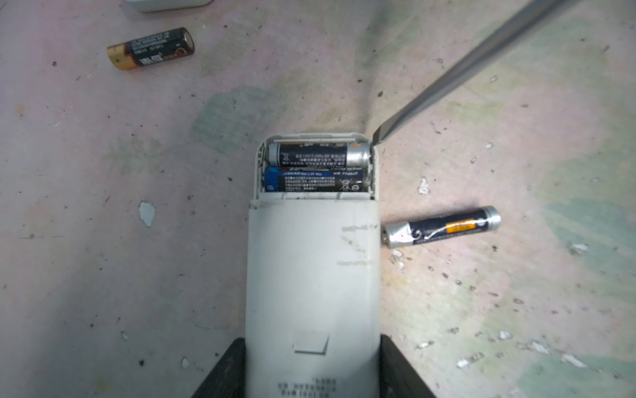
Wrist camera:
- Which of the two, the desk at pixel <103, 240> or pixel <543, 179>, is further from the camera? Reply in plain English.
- Probably the desk at pixel <103, 240>.
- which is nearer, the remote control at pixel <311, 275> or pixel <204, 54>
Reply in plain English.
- The remote control at pixel <311, 275> is closer to the camera.
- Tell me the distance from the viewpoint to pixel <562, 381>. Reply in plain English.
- It's 8.8 cm away.
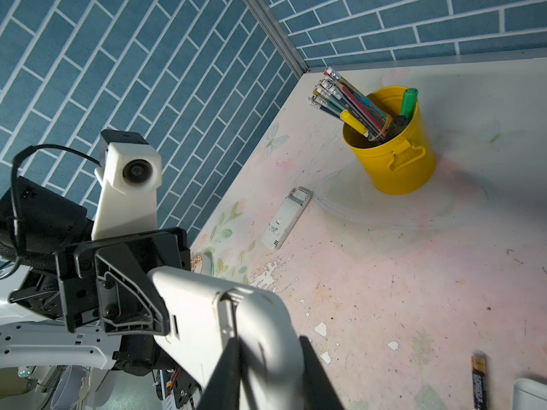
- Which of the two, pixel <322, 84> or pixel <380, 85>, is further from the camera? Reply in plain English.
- Probably pixel <380, 85>.
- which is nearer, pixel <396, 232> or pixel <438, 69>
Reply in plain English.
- Pixel <396, 232> is closer to the camera.
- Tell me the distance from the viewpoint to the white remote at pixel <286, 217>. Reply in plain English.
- It's 49.1 cm away.
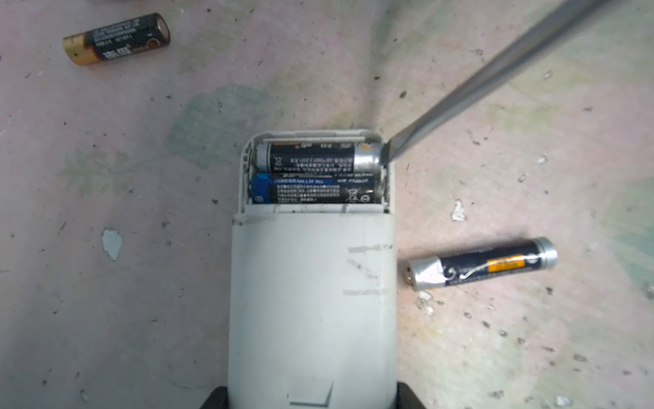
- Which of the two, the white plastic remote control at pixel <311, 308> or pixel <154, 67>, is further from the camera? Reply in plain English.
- Probably pixel <154, 67>.
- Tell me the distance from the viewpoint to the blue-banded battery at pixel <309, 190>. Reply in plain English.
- It's 9.6 cm away.
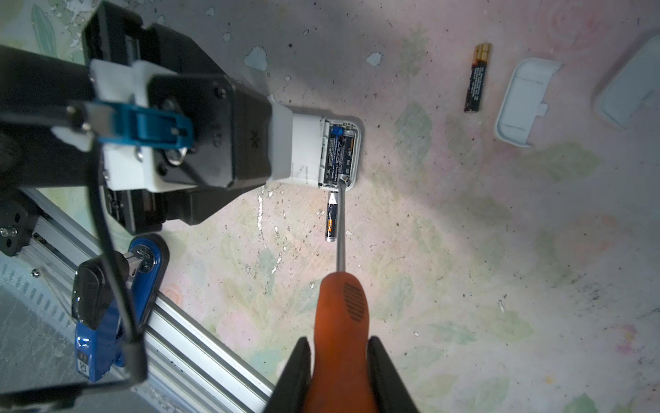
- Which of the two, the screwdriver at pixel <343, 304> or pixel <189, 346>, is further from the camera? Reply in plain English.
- Probably pixel <189, 346>.
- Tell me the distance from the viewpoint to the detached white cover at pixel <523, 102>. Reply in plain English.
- It's 17.8 cm away.
